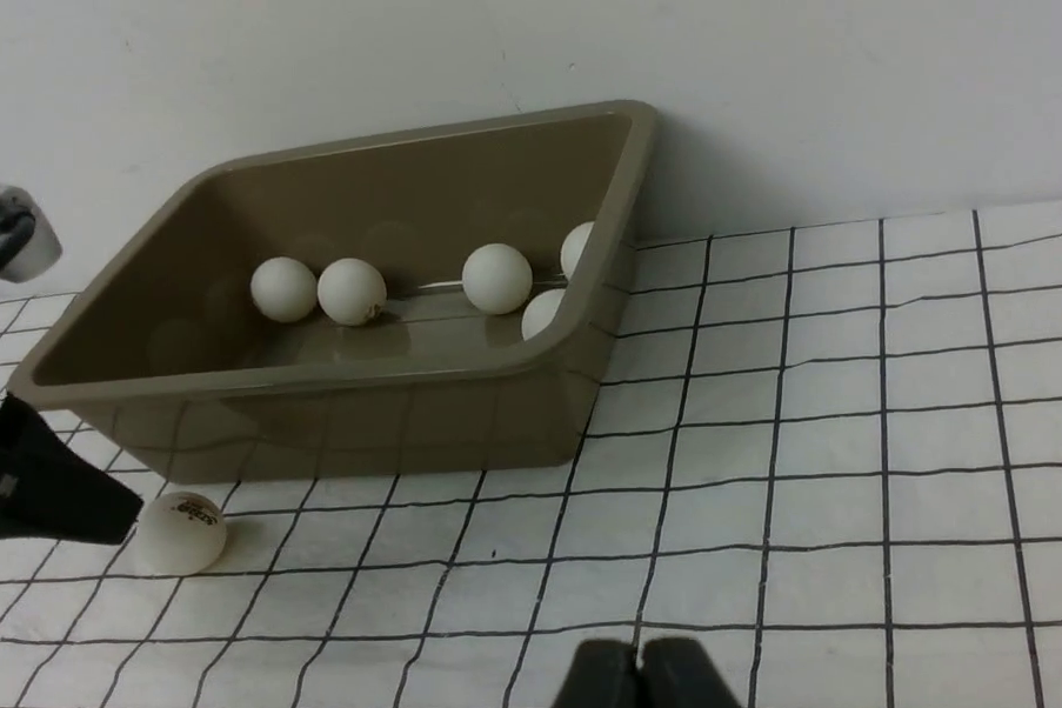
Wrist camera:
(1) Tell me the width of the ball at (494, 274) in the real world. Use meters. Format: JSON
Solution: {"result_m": 0.039}
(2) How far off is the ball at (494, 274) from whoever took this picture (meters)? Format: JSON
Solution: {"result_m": 0.595}
